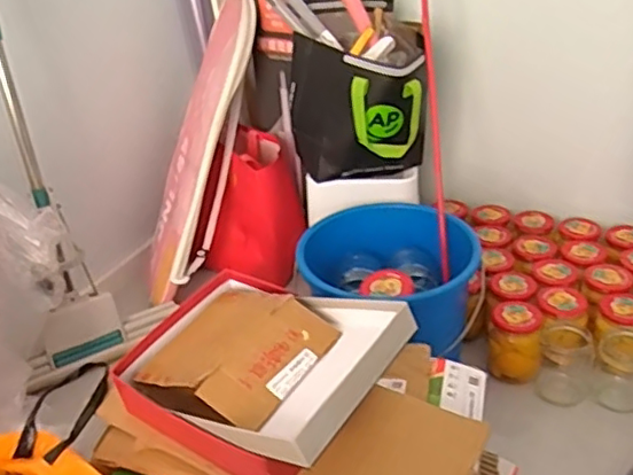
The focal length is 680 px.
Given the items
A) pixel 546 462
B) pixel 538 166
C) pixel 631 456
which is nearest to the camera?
pixel 631 456

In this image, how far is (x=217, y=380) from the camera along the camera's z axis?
2.559ft

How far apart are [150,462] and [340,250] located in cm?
48.2

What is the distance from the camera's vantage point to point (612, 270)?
1.200 meters

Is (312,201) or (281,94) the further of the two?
(281,94)

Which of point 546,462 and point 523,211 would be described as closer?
point 546,462

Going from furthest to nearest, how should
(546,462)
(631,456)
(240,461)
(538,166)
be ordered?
(538,166) → (546,462) → (631,456) → (240,461)

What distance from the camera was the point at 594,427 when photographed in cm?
114.6

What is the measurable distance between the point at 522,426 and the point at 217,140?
30.93 inches

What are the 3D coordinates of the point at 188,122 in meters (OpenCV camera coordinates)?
(-0.263, -0.237, 1.392)

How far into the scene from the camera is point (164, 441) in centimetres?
83.6

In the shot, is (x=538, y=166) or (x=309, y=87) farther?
(x=538, y=166)

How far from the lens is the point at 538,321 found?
1109 mm

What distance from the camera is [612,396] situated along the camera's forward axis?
3.728ft

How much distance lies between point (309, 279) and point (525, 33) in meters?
0.650

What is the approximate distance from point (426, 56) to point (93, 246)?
2.503 ft

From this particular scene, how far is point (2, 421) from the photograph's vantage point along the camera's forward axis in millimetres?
1019

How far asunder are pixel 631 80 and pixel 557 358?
1.804 feet

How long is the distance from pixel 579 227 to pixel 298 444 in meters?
0.881

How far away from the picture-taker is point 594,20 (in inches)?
49.25

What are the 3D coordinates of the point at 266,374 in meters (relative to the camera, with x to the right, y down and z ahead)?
(-0.059, 0.162, 0.802)

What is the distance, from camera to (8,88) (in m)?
1.089

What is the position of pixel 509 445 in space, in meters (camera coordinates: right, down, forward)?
(0.360, 0.388, 1.260)
